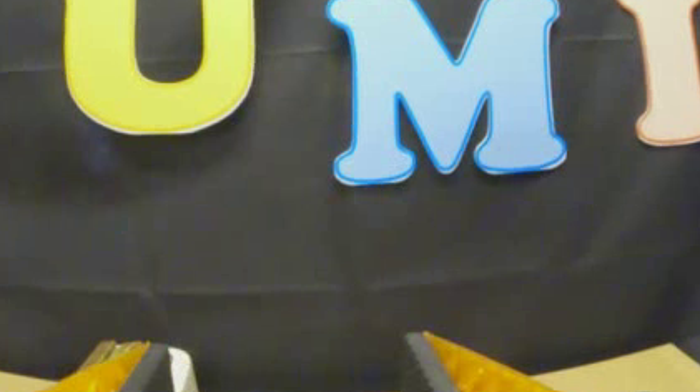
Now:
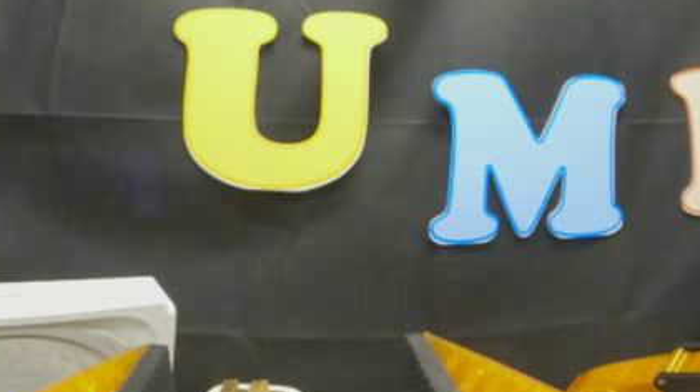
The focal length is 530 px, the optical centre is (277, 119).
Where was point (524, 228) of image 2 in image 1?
[446, 163]
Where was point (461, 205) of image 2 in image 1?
[369, 139]
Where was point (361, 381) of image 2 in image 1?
[271, 339]
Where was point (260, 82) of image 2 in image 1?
[139, 20]
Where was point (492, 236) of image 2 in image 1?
[409, 174]
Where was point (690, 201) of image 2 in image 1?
[647, 130]
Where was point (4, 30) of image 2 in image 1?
out of view
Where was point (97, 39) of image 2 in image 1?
out of view
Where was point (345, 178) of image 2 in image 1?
[235, 115]
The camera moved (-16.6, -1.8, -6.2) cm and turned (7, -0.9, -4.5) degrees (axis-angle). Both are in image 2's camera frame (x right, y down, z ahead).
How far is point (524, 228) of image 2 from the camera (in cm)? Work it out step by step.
Same point in image 1: (446, 163)
Lens distortion: too large to triangulate
Depth ≈ 83.4 cm
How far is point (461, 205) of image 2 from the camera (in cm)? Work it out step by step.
Same point in image 1: (369, 139)
Lens distortion: too large to triangulate
Depth ≈ 84.9 cm
